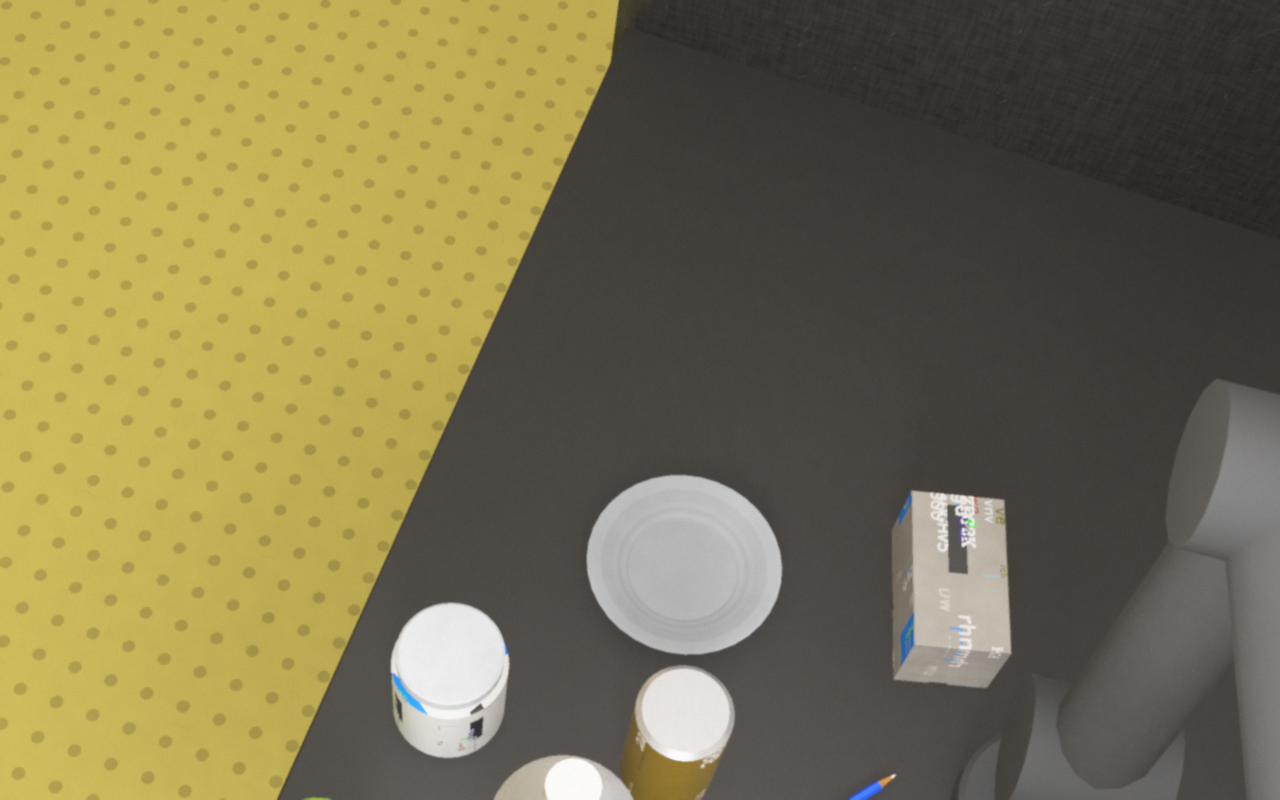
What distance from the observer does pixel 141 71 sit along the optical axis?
235.2cm

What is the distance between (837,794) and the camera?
1.327 meters

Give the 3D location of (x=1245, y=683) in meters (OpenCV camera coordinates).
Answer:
(0.296, 0.139, 0.906)

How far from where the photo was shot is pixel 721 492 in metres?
1.421

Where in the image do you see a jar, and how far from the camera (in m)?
[449,680], 1.230 m

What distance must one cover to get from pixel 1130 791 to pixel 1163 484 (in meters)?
0.379

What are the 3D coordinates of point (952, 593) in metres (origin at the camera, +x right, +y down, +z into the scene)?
(0.226, 0.140, 1.338)

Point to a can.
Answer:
[676, 735]

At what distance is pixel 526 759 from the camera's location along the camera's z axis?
1317 mm

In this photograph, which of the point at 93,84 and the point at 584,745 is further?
the point at 93,84

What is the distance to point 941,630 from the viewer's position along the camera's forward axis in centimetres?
132.3

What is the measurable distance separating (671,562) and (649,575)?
0.067 ft

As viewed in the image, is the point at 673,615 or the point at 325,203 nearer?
the point at 673,615

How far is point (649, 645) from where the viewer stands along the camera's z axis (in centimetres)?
135.1

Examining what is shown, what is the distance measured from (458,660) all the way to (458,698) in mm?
27

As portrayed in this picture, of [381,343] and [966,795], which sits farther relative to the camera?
[381,343]

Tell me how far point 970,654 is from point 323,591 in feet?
2.990

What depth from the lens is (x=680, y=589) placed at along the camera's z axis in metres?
1.390

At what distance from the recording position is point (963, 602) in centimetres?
133.5
